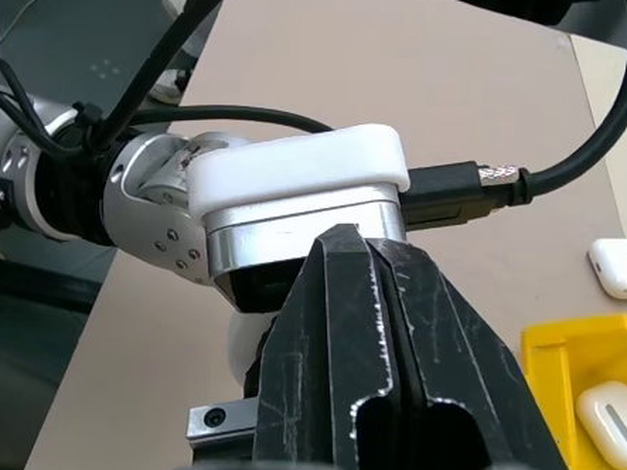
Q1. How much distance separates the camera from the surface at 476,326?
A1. Around 7.0 cm

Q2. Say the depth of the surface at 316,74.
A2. Around 48.9 cm

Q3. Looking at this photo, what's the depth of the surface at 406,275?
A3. Around 7.7 cm

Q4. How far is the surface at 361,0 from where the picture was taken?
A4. Around 57.3 cm

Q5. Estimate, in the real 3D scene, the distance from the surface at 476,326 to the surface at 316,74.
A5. Around 44.6 cm

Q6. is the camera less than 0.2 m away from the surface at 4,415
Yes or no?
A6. No

